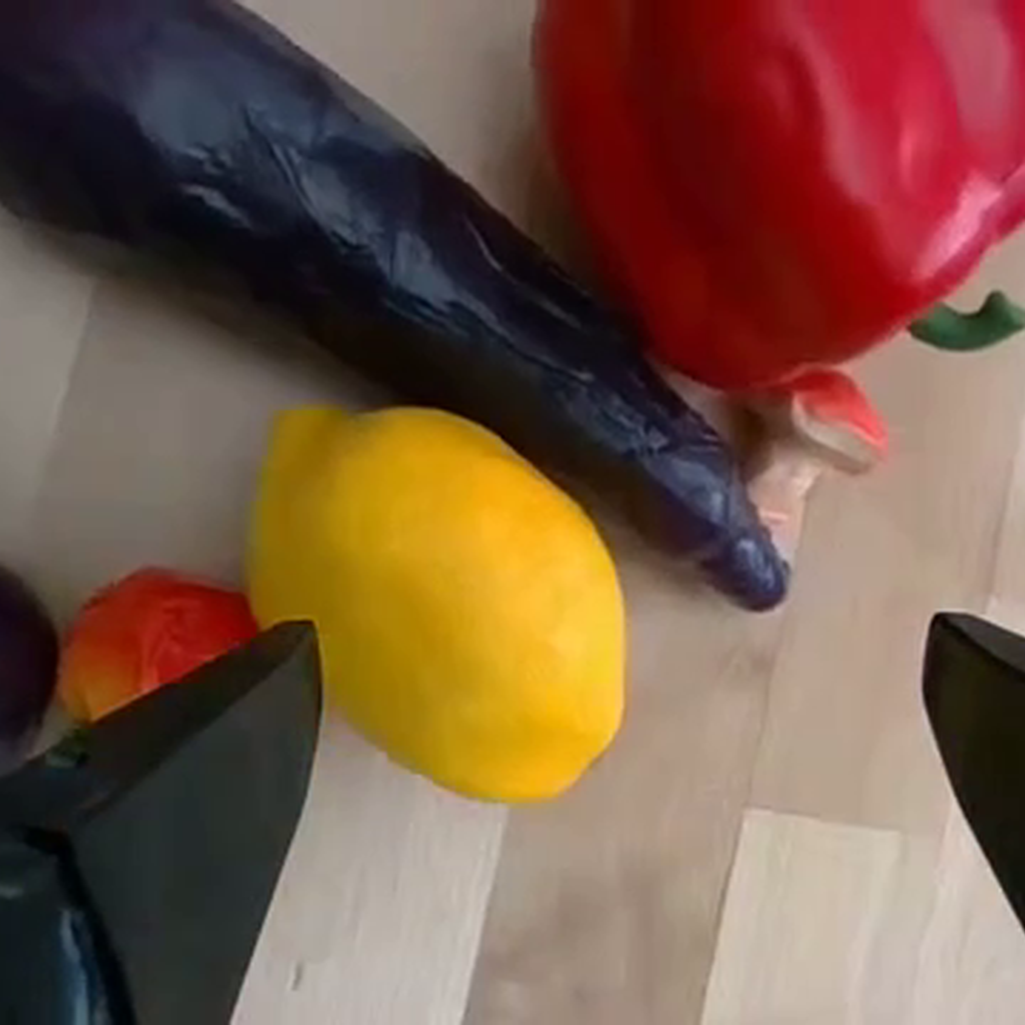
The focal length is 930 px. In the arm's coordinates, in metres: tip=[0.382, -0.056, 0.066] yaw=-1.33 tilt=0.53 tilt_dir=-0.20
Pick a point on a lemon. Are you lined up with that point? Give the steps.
Lemon: at (439, 596)
Spot straight below the gripper: (552, 661)
Error right in the image ≈ -0.017 m
Error up in the image ≈ 0.009 m
Image right, in the arm's axes = (cos(yaw), sin(yaw)) = (cos(-1.33), sin(-1.33)) = (0.238, -0.971)
Image up, in the arm's axes = (-sin(yaw), cos(yaw)) = (0.971, 0.238)
Move = error right * image right + error up * image up = -0.017 * (0.238, -0.971) + 0.009 * (0.971, 0.238) = (0.005, 0.019) m
Goal = tip + move = (0.382, -0.056) + (0.005, 0.019) = (0.387, -0.037) m
Length of the move = sqrt(0.005^2 + 0.019^2) = 0.01965 m
Lined up (within 0.02 m)? 0.01965 < 0.02, so yes
